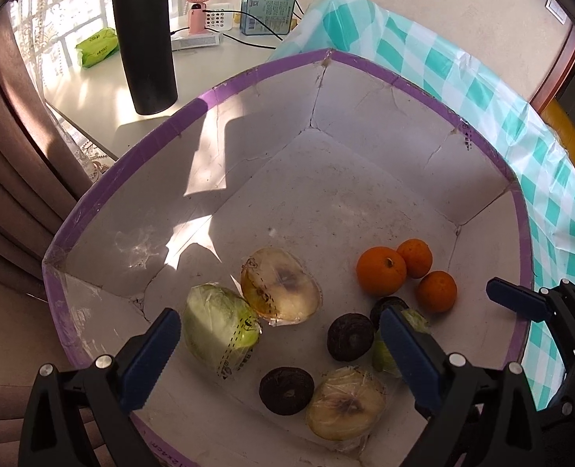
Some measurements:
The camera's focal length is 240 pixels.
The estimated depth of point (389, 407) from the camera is 16.4 centimetres.
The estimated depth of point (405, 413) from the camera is 14.5 centimetres.
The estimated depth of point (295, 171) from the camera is 26.3 centimetres.
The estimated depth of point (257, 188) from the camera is 24.7 centimetres.
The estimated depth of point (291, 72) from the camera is 18.7 centimetres.
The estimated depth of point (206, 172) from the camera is 18.7 centimetres.
